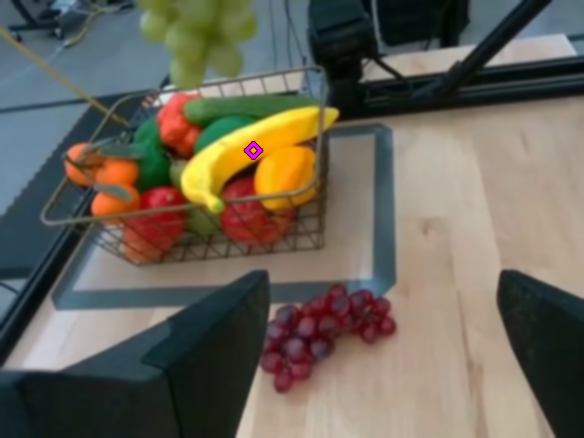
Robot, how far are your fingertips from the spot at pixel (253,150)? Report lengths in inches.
12.4 inches
